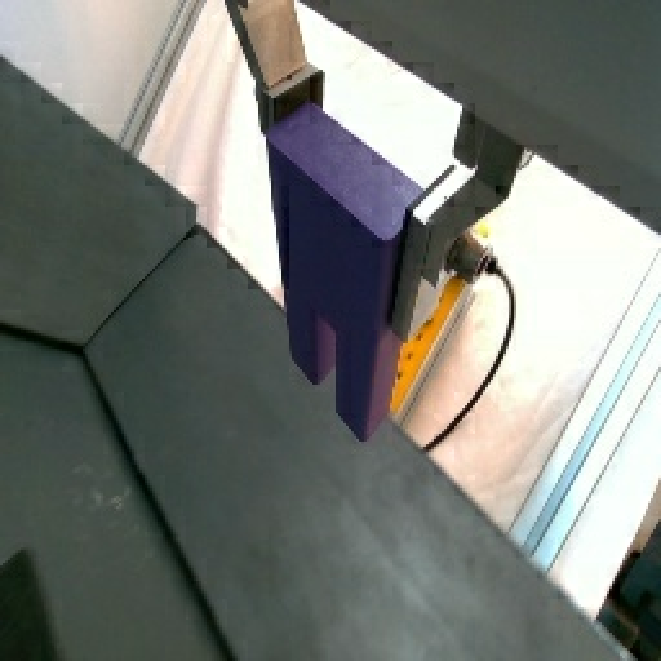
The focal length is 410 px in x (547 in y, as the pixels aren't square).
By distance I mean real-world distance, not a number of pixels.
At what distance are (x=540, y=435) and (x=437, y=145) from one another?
11.99 inches

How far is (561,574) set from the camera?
0.35m

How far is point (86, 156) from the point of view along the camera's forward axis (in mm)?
467

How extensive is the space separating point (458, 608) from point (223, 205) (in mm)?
575

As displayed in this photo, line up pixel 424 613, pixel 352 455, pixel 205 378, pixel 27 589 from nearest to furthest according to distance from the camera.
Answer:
pixel 27 589, pixel 424 613, pixel 352 455, pixel 205 378

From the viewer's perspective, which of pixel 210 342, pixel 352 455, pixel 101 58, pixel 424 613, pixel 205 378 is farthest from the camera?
pixel 101 58

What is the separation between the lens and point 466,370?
467 millimetres

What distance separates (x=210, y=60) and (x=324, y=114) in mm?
813

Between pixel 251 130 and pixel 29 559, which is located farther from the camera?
pixel 251 130

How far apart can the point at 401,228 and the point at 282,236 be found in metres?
0.05

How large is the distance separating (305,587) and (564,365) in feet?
1.01

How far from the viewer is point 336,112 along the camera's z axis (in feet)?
2.12

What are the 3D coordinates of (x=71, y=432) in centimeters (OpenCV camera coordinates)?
(-21.5, 6.4, 34.3)

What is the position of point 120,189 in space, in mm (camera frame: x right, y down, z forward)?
(-253, -135, 501)

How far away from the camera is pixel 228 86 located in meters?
0.76

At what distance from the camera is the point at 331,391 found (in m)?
0.41

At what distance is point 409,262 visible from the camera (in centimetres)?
11.1

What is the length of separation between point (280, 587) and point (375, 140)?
47.5 cm

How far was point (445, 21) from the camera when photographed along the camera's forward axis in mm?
67

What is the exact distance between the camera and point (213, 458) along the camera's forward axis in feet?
1.17

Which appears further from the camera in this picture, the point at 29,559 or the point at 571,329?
the point at 571,329

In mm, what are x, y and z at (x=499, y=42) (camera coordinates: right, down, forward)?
(27, -34, 61)

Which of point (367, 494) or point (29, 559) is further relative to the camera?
point (367, 494)
